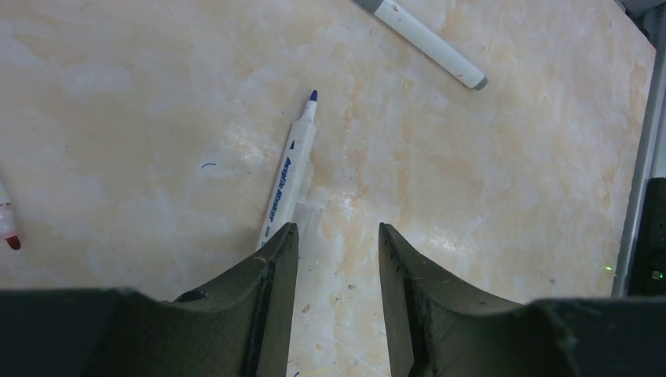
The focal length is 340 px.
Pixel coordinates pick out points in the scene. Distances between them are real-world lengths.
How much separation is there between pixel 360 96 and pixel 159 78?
10.5cm

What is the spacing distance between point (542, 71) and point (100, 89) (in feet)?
0.994

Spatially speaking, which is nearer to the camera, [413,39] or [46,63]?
[46,63]

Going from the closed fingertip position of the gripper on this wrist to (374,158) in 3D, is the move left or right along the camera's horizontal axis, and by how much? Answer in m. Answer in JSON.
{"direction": "right", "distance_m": 0.021}

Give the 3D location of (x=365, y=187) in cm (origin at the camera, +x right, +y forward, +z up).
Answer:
(1.6, 19.9, 0.1)

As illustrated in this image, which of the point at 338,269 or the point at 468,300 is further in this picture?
the point at 338,269

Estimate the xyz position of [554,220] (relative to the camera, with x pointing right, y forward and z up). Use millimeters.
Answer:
(176, 273, -26)

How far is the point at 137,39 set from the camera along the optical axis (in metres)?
0.151

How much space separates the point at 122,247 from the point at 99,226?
0.012 meters

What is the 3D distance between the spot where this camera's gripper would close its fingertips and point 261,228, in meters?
0.045

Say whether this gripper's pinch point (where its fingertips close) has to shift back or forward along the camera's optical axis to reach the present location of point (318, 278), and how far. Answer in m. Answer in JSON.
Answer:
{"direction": "forward", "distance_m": 0.035}

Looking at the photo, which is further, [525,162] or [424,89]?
[525,162]

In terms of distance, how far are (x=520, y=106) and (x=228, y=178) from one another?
0.735 feet

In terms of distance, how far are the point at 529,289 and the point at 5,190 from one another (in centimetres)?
31.2

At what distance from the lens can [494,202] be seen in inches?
9.62

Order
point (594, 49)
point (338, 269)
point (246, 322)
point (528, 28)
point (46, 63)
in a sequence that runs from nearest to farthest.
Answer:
point (246, 322) → point (46, 63) → point (338, 269) → point (528, 28) → point (594, 49)

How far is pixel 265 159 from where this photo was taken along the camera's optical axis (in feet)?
0.570

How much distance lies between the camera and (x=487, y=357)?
4.7cm

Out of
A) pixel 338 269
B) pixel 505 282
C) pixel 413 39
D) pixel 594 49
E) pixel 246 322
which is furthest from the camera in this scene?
pixel 594 49

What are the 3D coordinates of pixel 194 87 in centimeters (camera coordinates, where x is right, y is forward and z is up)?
(-6.9, 16.1, 4.8)

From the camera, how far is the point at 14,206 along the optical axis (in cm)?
13.1

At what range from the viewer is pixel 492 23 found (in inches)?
9.87

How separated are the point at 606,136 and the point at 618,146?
21mm

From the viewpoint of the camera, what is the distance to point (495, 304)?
6.6 centimetres

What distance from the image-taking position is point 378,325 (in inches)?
7.82

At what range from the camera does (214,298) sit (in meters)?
0.070

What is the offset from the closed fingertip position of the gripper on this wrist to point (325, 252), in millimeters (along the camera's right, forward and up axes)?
(-7, 37, -16)
